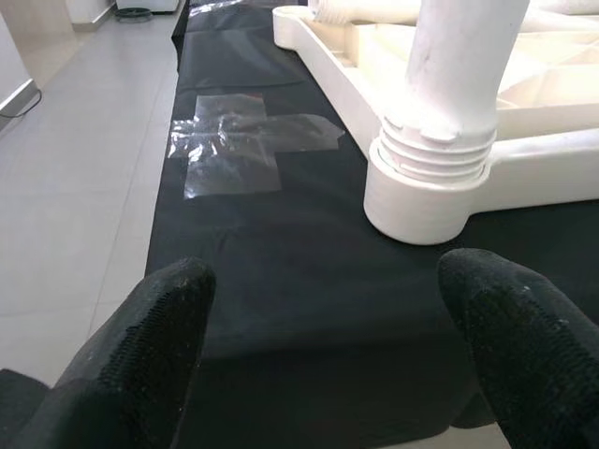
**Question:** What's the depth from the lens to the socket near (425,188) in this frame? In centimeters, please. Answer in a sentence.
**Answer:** Measured from the camera, the socket near (425,188) is 18.6 cm away.

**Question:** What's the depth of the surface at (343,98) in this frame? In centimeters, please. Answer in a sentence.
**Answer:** Measured from the camera, the surface at (343,98) is 30.5 cm away.

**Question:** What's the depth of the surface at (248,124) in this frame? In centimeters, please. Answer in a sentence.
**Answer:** Measured from the camera, the surface at (248,124) is 30.8 cm away.

